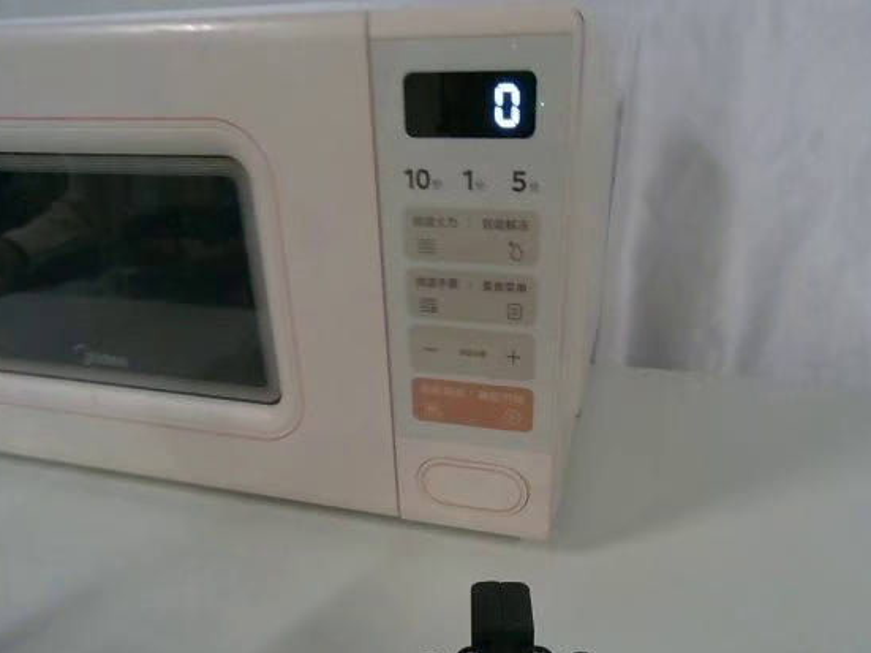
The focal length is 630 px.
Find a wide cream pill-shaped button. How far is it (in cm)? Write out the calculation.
Position in the image: (470, 486)
Edge pixels: (417, 476), (528, 494)
Size in the image = sqrt((528 - 417)**2 + (494 - 476)**2) = 112 px
Actual size ~ 5.7 cm
Distance from the camera = focal length * actual size / size in the image = 630 * 5.7 / 112 = 32.1 cm
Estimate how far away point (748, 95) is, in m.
0.51
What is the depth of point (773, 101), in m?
0.51
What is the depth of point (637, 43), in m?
0.51
